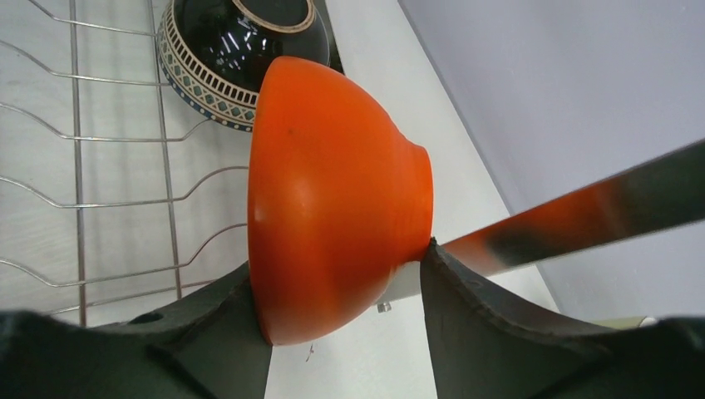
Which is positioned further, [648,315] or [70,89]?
[648,315]

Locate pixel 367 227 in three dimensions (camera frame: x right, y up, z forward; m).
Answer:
(0.004, -0.007, 0.107)

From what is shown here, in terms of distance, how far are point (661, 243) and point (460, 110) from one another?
256 millimetres

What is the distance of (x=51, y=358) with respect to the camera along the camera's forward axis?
0.038m

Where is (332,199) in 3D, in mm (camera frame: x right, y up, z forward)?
(-6, 1, 101)

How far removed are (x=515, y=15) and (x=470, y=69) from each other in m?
0.075

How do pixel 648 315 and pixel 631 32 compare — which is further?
pixel 648 315

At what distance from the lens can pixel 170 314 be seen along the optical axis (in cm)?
7.5

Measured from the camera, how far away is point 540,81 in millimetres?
385

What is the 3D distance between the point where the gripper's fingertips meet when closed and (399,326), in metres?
0.178

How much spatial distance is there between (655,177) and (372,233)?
8.1 cm

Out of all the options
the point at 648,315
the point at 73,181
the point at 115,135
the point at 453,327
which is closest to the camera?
the point at 453,327

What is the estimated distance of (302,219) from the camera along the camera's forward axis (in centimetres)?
9.7

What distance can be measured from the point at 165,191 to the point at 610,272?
1.421 ft

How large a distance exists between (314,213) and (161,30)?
7.49 inches

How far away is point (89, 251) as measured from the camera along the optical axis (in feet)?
0.699

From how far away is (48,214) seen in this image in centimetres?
21.0

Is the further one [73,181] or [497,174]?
[497,174]

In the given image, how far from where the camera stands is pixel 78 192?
22.1 centimetres

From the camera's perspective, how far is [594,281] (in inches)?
15.50

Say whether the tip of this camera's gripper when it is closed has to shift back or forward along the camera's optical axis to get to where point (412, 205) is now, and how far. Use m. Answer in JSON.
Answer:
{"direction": "back", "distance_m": 0.027}

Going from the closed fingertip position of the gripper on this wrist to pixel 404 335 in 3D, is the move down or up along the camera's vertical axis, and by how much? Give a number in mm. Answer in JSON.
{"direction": "down", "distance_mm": 93}

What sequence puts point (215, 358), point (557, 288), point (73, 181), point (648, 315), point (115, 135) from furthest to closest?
point (557, 288) > point (648, 315) > point (115, 135) > point (73, 181) > point (215, 358)

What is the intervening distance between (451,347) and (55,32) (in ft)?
1.044

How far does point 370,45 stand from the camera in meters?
0.412

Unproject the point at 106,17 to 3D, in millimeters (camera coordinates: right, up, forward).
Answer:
(-186, 140, 269)

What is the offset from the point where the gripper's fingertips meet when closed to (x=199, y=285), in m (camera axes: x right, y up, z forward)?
(-0.100, -0.037, 0.086)
